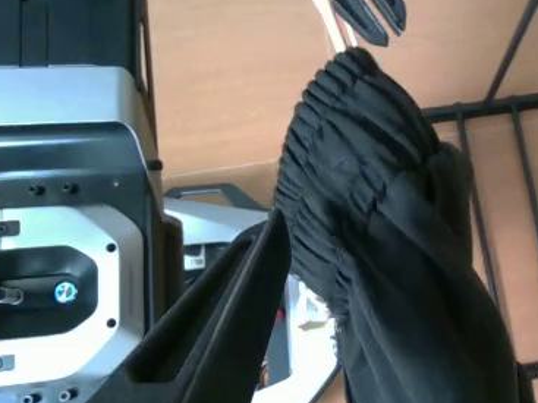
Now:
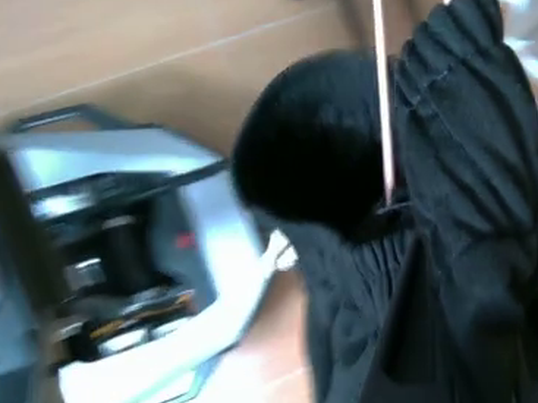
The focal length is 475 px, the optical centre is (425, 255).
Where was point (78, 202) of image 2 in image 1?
[196, 263]
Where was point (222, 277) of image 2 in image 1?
[296, 357]
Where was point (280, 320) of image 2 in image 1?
out of view
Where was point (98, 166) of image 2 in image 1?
[223, 236]
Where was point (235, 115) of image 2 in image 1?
hidden
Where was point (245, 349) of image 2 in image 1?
out of view
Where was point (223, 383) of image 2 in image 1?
out of view
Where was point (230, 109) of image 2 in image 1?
hidden
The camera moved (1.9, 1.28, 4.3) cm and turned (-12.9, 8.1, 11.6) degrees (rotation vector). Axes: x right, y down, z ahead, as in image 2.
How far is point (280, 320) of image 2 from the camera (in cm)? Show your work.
Match in image 1: out of view, so can't triangulate
Depth by eye ≈ 123.0 cm
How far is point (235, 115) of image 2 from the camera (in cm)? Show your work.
Match in image 1: hidden, so can't triangulate
Depth by eye ≈ 118.7 cm
